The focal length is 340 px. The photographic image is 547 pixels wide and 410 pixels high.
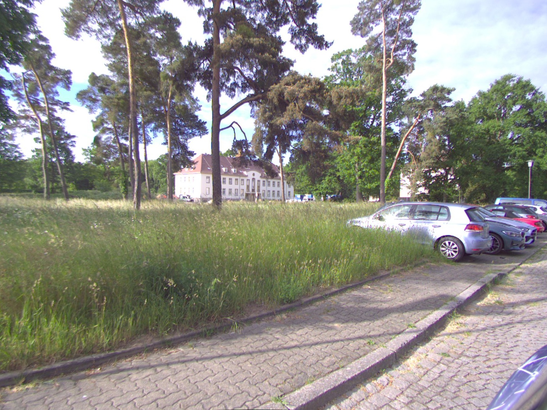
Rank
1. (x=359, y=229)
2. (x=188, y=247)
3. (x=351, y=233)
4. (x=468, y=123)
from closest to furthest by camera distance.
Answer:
(x=188, y=247)
(x=351, y=233)
(x=359, y=229)
(x=468, y=123)

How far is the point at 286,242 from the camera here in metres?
5.65

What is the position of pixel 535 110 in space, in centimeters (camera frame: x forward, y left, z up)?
(7139, -5295, 1845)

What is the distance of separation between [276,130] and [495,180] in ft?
223

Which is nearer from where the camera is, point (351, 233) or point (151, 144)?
point (351, 233)

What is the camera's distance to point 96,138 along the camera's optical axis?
48973 mm

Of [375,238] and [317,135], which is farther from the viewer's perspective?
[317,135]

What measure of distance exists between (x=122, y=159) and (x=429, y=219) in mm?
54237

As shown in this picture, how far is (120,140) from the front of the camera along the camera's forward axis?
53.8m

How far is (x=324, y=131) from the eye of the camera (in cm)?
1190

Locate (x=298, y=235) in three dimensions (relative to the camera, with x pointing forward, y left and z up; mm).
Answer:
(6379, -454, -545)

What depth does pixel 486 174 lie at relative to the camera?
205 ft

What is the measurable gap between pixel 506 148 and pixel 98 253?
78.8m

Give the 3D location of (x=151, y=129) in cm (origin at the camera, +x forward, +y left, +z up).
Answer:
(5264, 1937, 1151)

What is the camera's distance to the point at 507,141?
6750cm

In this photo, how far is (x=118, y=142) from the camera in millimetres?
49863

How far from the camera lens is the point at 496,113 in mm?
72985

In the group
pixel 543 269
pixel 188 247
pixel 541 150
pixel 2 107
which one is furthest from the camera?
pixel 541 150

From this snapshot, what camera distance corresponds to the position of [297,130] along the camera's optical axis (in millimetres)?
15016

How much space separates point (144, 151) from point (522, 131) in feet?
221

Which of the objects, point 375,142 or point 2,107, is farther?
point 375,142

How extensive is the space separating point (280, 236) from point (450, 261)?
4.79 meters

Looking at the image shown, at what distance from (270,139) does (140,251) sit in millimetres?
13102
